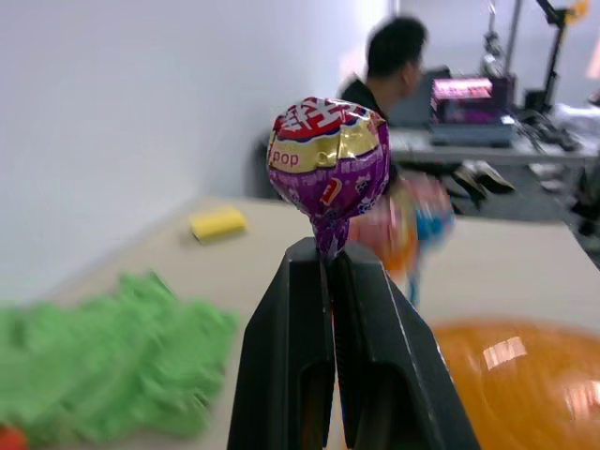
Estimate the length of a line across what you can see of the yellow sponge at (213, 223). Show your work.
Physical size ≈ 9.9 cm
Edges: (192, 229), (243, 216)
Size in the image = √((243 − 192)² + (229 − 216)²) = 53 px
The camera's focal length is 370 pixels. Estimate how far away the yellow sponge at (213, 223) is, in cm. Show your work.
Distance from the camera = focal length × physical size / size in the image = 370 × 9.9 / 53 = 69.1 cm
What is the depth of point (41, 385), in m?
0.350
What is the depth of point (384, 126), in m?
0.088
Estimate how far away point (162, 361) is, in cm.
37.4
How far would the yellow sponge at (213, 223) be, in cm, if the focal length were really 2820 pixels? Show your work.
Distance from the camera = focal length × physical size / size in the image = 2820 × 9.9 / 53 = 526.8 cm
